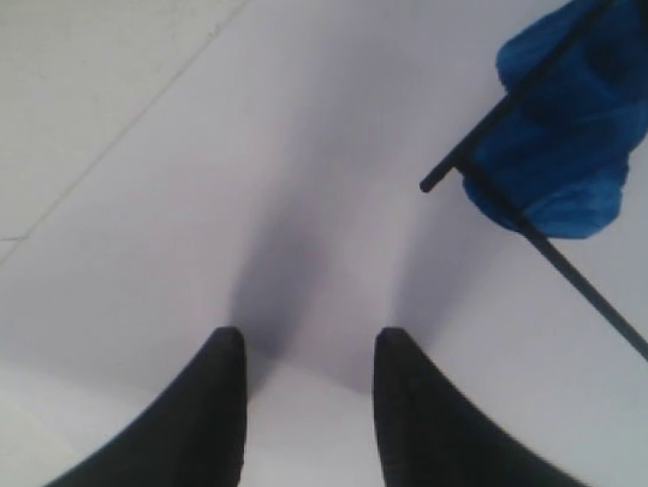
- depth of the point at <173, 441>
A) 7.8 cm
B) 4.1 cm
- A)
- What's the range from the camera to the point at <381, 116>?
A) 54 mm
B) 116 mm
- B)
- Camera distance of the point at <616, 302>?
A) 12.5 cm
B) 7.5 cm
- A)
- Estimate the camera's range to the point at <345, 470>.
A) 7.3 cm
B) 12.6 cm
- B)
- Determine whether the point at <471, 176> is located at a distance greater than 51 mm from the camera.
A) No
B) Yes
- B)
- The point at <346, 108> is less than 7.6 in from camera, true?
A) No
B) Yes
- B)
